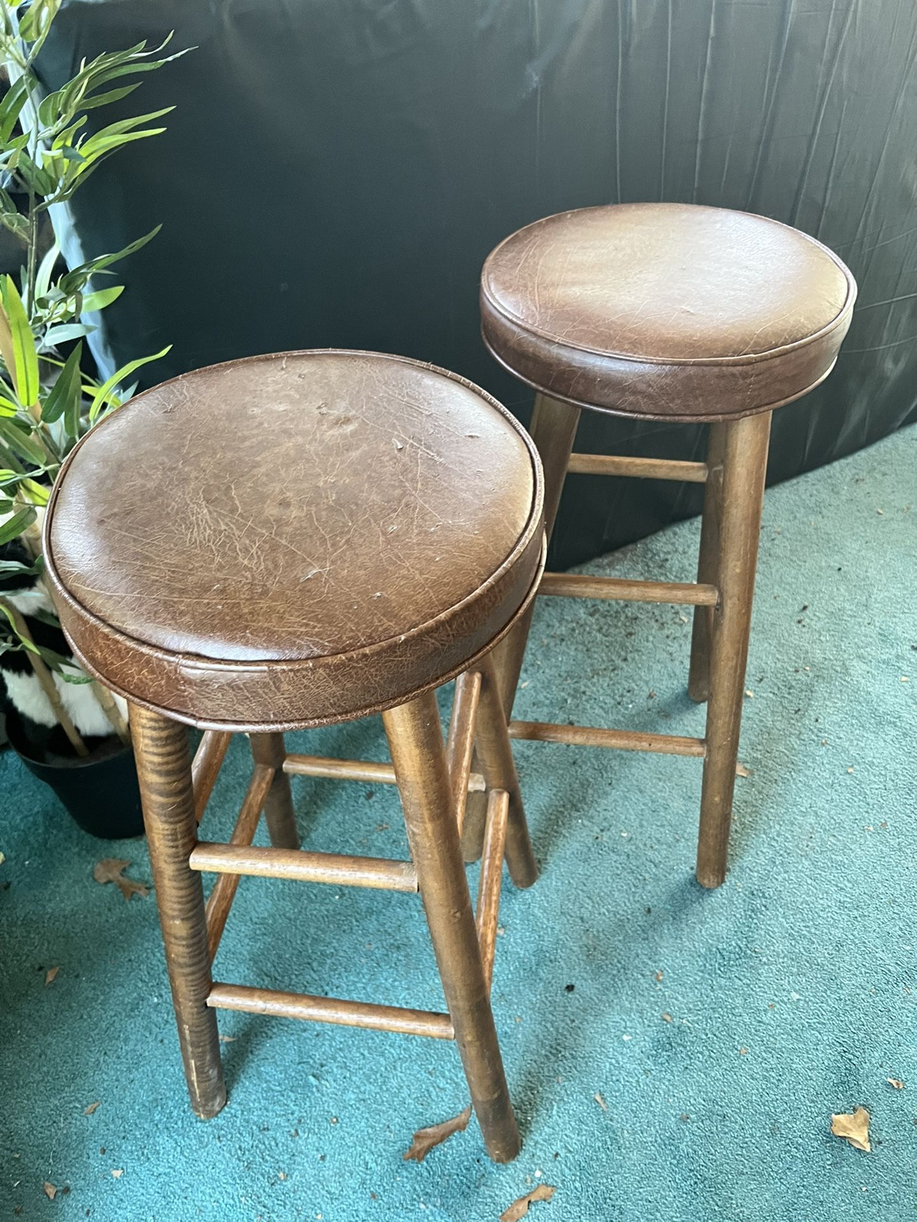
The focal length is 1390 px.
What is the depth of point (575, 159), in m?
1.57
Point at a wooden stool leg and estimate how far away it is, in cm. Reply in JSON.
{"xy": [730, 636], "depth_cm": 137.1}
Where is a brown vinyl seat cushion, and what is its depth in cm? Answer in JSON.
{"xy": [293, 538], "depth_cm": 97.6}
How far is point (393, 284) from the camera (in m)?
1.54
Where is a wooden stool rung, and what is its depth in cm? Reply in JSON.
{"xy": [329, 1011], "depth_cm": 124.6}
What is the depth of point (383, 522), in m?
0.98
